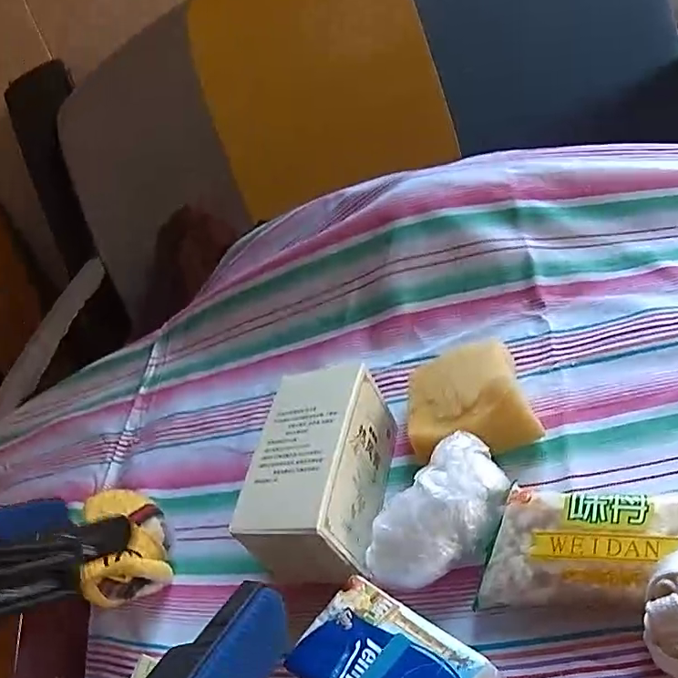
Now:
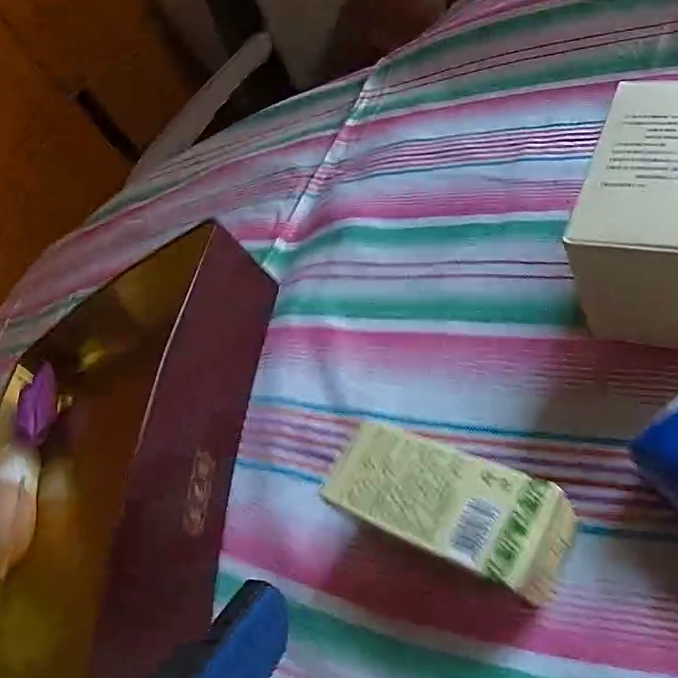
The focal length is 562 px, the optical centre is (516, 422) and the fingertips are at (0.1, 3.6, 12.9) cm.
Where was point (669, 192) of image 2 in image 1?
[291, 483]
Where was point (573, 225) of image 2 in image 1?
[236, 518]
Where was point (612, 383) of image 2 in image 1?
[292, 615]
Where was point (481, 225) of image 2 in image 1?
[221, 494]
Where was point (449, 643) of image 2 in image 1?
out of view
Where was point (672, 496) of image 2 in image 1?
out of view
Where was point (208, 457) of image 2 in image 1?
out of view
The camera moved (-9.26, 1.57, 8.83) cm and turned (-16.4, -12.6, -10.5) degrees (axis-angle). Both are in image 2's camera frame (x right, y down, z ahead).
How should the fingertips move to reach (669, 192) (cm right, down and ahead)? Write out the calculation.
In image 1: (291, 483)
Lens distortion: too large to triangulate
Estimated depth ~ 16.1 cm
Right of the camera ~ 4.8 cm
Down from the camera ~ -7.2 cm
Offset = (right, down, depth) - fingertips = (4.8, -7.2, 16.1) - (0.1, 3.6, 12.9) = (4.7, -10.8, 3.2) cm
Is that point where the fingertips would close? no
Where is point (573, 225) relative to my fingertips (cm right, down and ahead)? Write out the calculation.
In image 1: (236, 518)
Lens distortion: too large to triangulate
Estimated depth ~ 16.6 cm
Right of the camera ~ 1.8 cm
Down from the camera ~ -6.1 cm
Offset = (right, down, depth) - fingertips = (1.8, -6.1, 16.6) - (0.1, 3.6, 12.9) = (1.7, -9.7, 3.7) cm
Is that point where the fingertips would close? no
